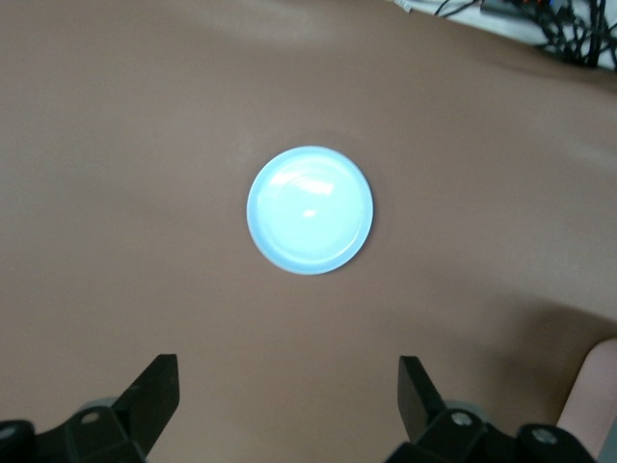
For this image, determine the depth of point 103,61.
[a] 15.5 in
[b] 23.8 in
[b]
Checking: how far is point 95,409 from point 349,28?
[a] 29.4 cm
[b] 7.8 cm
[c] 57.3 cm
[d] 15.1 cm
[c]
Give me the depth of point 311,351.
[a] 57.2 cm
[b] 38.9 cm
[a]
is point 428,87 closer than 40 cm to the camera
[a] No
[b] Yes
[a]
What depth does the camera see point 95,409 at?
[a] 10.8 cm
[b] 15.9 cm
[a]
